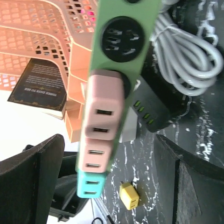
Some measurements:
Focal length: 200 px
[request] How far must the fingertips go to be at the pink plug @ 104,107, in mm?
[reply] 24 millimeters
